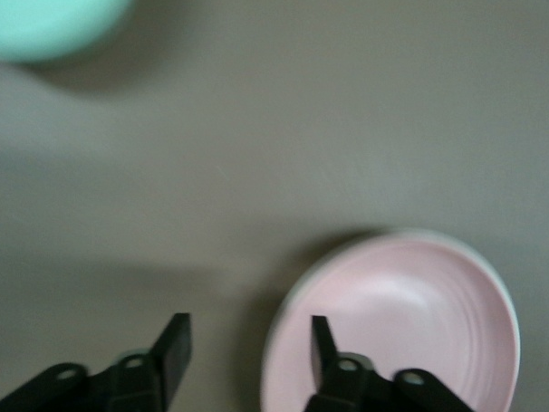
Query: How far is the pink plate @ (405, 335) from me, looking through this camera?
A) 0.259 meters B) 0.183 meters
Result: A) 0.259 meters
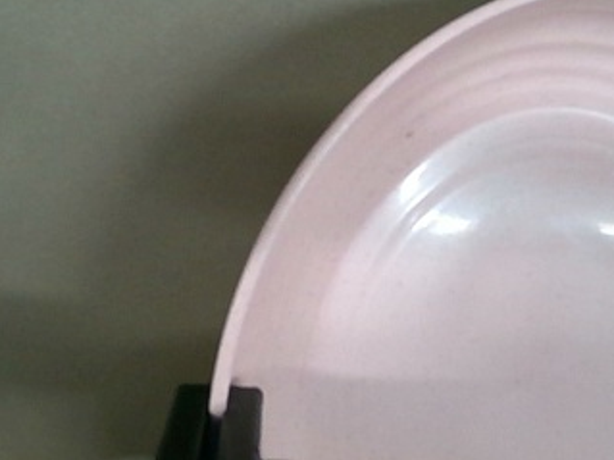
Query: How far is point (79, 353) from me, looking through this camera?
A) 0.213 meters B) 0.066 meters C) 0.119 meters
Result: A) 0.213 meters
